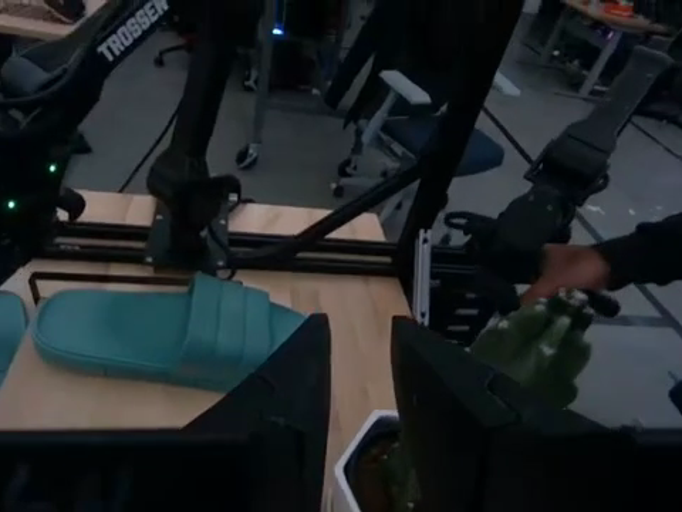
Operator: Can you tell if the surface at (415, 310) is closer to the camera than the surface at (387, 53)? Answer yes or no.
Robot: Yes.
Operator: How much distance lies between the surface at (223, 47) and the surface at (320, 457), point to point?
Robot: 58.3 cm.
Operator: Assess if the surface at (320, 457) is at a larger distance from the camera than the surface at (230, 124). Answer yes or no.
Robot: No.
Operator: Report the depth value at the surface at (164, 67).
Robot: 348.0 cm.
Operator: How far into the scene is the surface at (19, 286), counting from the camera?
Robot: 62.3 cm.
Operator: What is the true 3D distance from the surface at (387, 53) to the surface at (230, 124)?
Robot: 115.5 cm.
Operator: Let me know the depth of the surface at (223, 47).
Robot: 56.4 cm.
